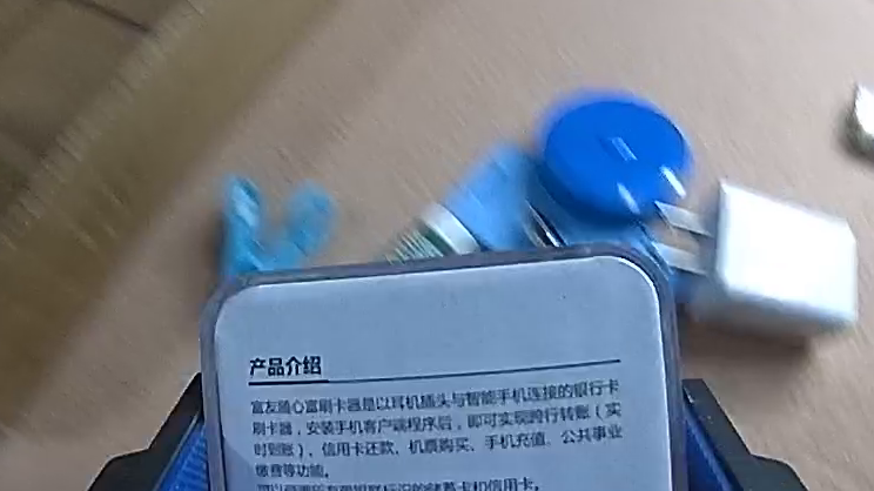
How far does the round blue tape measure lie from the point of view of this shot in metres? Just the number.
Answer: 0.224
Can the hand, opened 0.1 m, get around the round blue tape measure?
Answer: yes
